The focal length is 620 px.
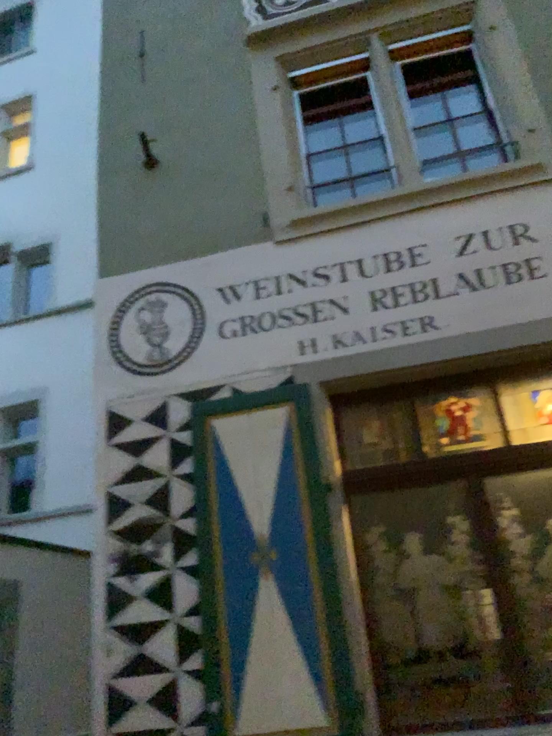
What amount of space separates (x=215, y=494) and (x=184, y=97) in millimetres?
3182

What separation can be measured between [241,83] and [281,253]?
1.62 metres

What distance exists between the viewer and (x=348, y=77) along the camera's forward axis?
473 cm

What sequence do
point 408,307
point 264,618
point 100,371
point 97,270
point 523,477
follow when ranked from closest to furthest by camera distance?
point 264,618
point 523,477
point 408,307
point 100,371
point 97,270

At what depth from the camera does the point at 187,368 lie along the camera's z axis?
403 centimetres

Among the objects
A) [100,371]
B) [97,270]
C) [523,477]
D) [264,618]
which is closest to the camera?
[264,618]

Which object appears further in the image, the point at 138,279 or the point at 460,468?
the point at 138,279

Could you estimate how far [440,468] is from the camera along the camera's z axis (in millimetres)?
3586

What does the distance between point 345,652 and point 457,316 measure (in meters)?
1.97

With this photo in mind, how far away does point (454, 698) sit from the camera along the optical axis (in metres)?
3.15

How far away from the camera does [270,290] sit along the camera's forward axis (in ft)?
13.4

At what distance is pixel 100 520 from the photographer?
375 centimetres

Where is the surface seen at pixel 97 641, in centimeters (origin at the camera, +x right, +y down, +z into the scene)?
(-102, 161, 355)

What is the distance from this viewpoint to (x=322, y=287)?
4004 mm

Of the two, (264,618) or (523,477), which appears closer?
(264,618)

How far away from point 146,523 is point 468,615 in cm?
188

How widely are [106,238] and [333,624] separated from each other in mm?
3133

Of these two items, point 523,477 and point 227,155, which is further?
point 227,155

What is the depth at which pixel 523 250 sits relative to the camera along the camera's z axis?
12.2ft

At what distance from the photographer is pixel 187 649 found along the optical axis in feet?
11.0

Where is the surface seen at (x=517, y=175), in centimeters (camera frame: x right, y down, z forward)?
(155, -118, 393)

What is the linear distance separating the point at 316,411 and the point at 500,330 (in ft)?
3.82

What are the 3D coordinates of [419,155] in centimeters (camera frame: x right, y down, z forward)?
(101, -143, 430)
